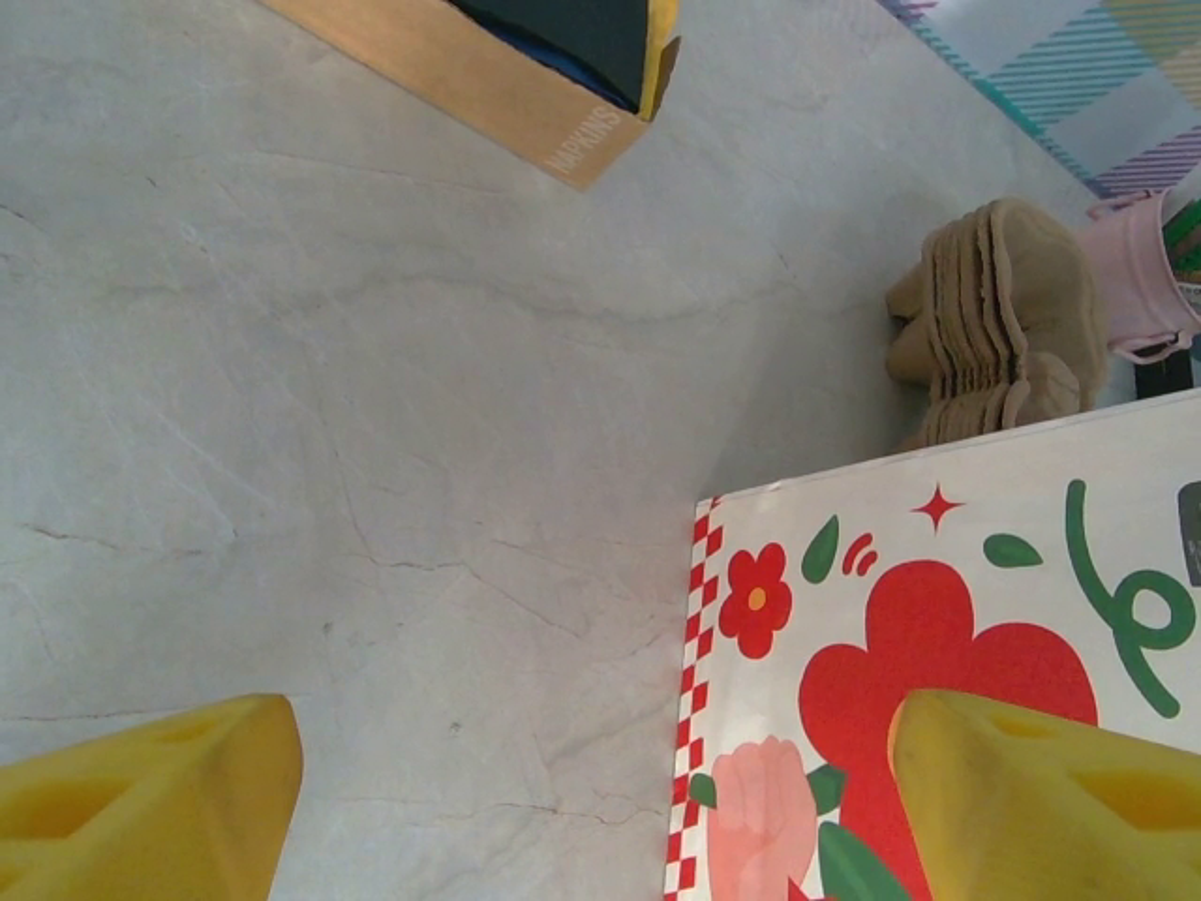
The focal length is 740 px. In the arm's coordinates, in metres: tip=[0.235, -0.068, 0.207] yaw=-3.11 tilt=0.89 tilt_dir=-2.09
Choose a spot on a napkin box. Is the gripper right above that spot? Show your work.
Napkin box: at (488, 85)
Spot straight below the gripper: (286, 686)
Gap right in the image: about 0.046 m
Gap up in the image: about 0.235 m
Image right, in the arm's axes = (cos(yaw), sin(yaw)) = (cos(-3.11), sin(-3.11)) = (-1.000, -0.032)
Image up, in the arm's axes = (-sin(yaw), cos(yaw)) = (0.032, -1.000)
Move = gap right * image right + gap up * image up = 0.046 * (-1.000, -0.032) + 0.235 * (0.032, -1.000) = (-0.038, -0.236) m
Target = tip + move = (0.235, -0.068) + (-0.038, -0.236) = (0.197, -0.304) m
Length of the move = sqrt((-0.038)^2 + (-0.236)^2) = 0.239 m
Lined up (within 0.02 m)? 0.239 >= 0.02, so no
